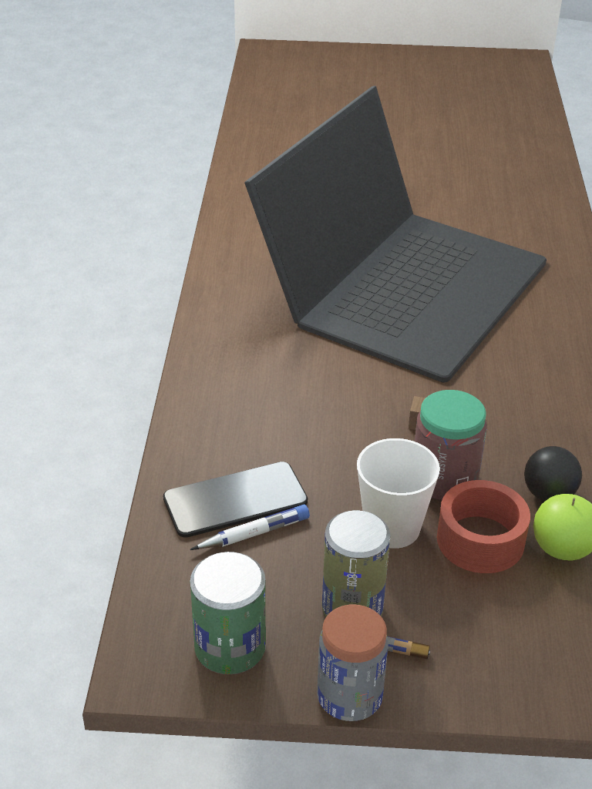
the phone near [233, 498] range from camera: 137 centimetres.
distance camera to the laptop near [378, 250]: 178 centimetres.
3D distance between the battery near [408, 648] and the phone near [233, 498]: 29 centimetres.
